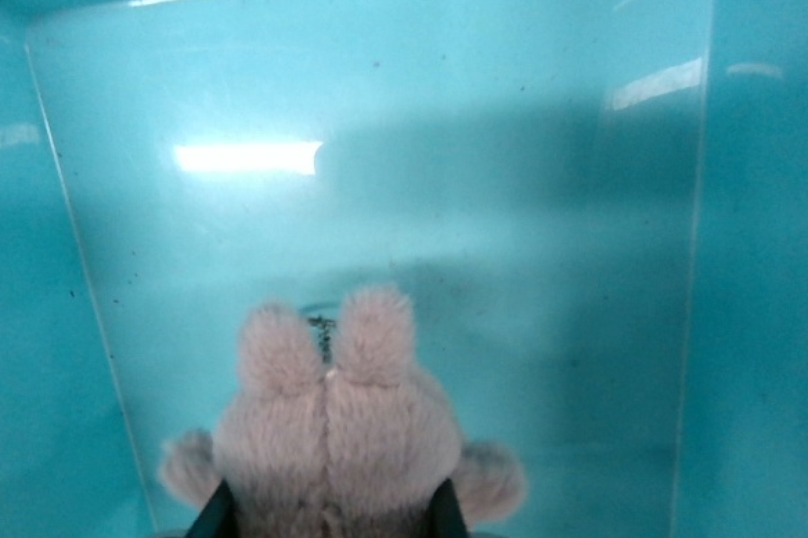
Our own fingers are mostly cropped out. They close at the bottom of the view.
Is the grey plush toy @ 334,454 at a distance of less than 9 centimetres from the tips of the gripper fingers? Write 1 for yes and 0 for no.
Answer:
1
